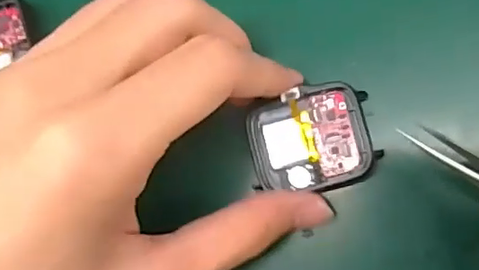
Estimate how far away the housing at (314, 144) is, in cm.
19.8
